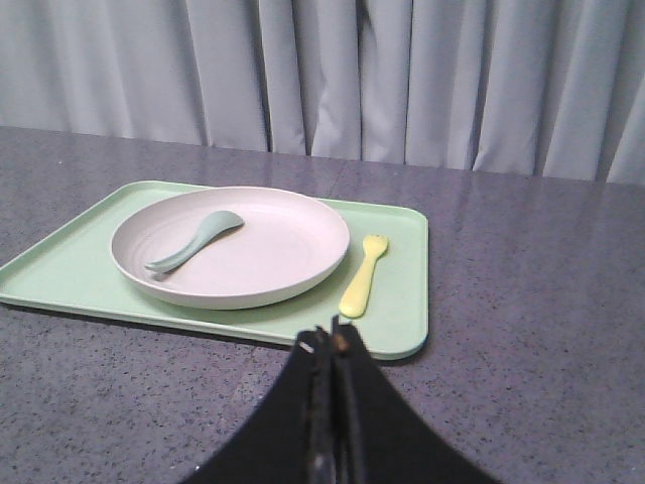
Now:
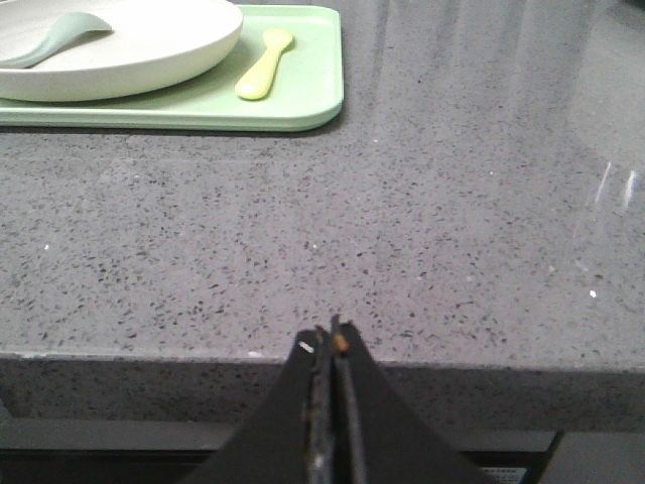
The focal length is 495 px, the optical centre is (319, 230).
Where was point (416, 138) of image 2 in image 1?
[488, 381]
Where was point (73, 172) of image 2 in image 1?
[214, 386]
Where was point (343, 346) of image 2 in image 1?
on the gripper
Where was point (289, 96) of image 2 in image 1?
[381, 315]
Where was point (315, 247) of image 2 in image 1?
out of view
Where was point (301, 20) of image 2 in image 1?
[394, 218]
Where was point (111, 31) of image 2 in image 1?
[242, 224]
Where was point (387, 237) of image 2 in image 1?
out of view
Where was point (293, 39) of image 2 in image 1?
[387, 246]
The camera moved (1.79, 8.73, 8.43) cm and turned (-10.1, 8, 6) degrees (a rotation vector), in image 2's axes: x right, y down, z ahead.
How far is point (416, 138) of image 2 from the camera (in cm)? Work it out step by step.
Same point in image 1: (488, 381)
Lens distortion: small
With the camera's turn undone = (488, 381) rotated by (10.1, -8, -6) degrees = (419, 272)
Parallax in y = 272 - 138 = 134 px
Pixels from centre = 272 - 230 = 42 px
Depth = (focal length · move down - pixels from centre · move ahead) / parallax = (495 · 8.73 - 42 · 8.43) / 134 = (4321.35 - 354.06) / 134 = 3967.29 / 134 = 29.6 cm
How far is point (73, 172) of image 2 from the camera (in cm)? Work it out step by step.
Same point in image 1: (214, 386)
Lens distortion: small
With the camera's turn undone = (214, 386) rotated by (10.1, -8, -6) degrees = (158, 312)
Parallax in y = 312 - 172 = 140 px
Pixels from centre = 312 - 230 = 82 px
Depth = (focal length · move down - pixels from centre · move ahead) / parallax = (495 · 8.73 - 82 · 8.43) / 140 = (4321.35 - 691.26) / 140 = 3630.09 / 140 = 25.9 cm
